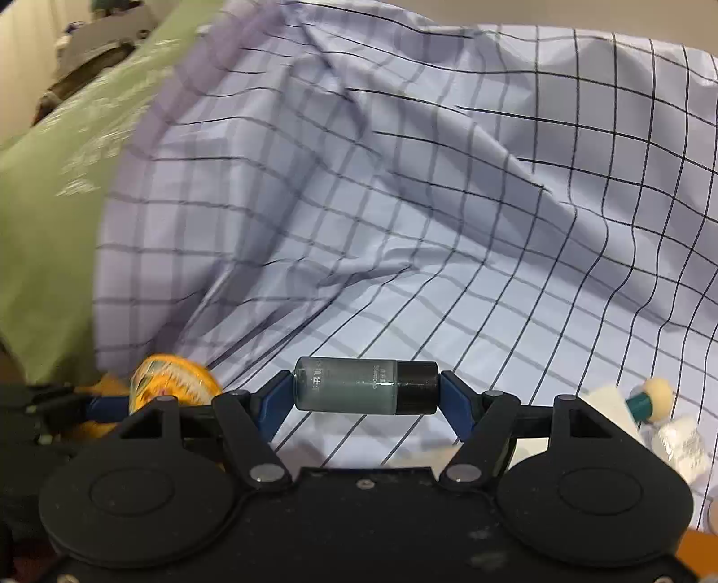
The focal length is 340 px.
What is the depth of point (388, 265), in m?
0.330
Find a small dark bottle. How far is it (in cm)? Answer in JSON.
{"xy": [337, 385], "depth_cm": 12.6}
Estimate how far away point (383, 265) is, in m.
0.329
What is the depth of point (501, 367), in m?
0.262
